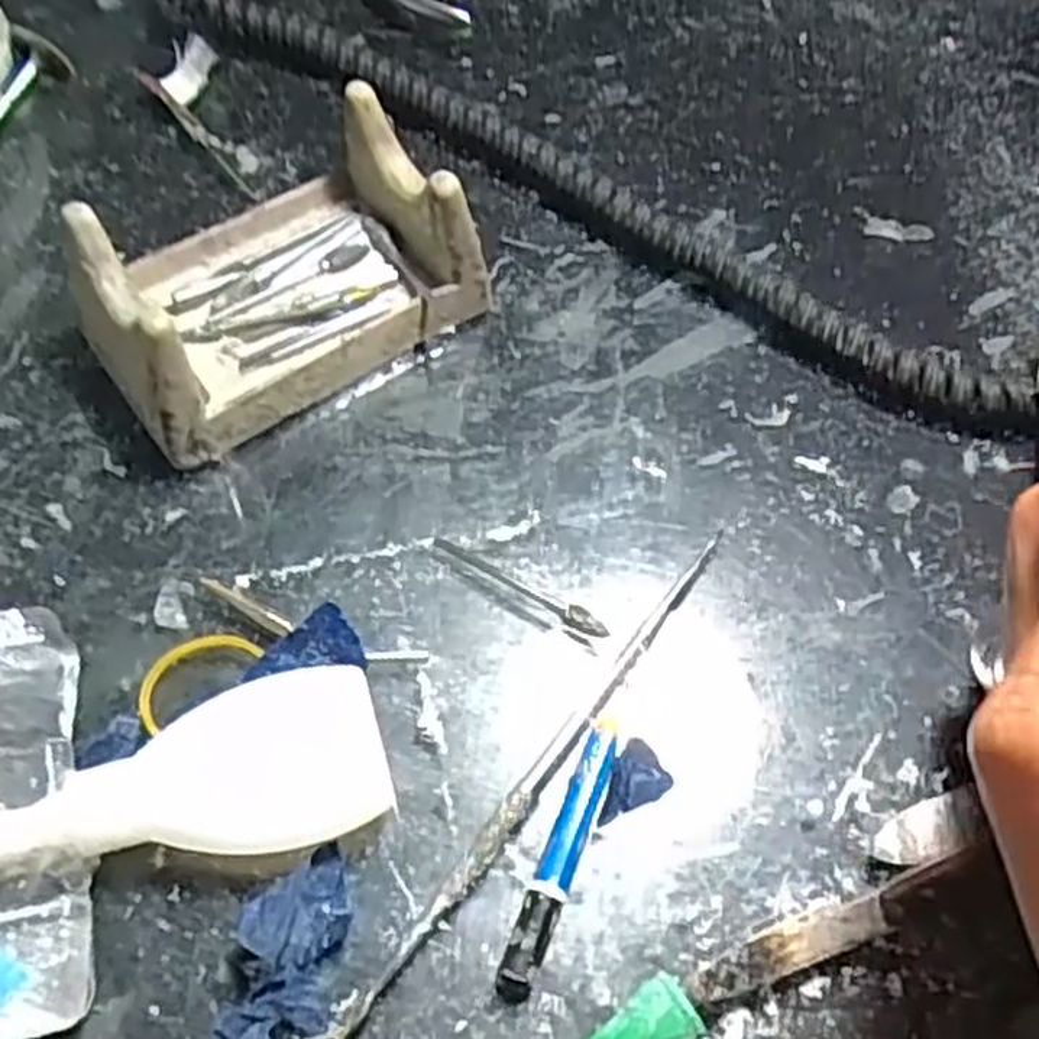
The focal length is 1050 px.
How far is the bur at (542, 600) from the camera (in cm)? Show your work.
Edges: (433, 545), (608, 634)
Actual span ≈ 4.7 cm
Apparent span = √((608 − 433)² + (634 − 545)²) = 196 px
Distance = focal length × actual span / apparent span = 1050 × 4.7 / 196 = 25.2 cm
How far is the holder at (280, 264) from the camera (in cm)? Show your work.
Edges: (104, 370), (453, 174)
Actual span ≈ 10.6 cm
Apparent span = √((453 − 104)² + (370 − 174)²) = 400 px
Distance = focal length × actual span / apparent span = 1050 × 10.6 / 400 = 27.8 cm
